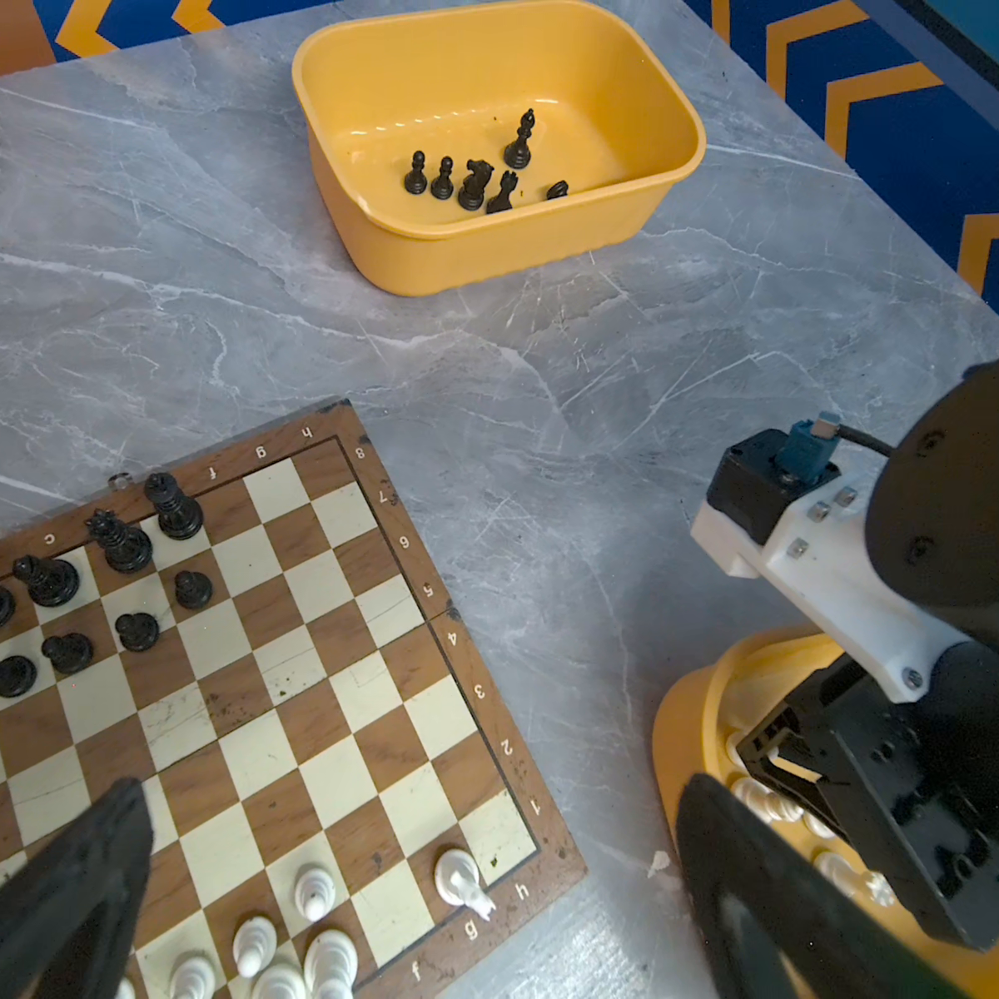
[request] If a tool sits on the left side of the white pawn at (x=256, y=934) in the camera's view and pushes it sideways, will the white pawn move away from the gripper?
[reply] No
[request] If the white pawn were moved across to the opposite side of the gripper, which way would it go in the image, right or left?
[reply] Right
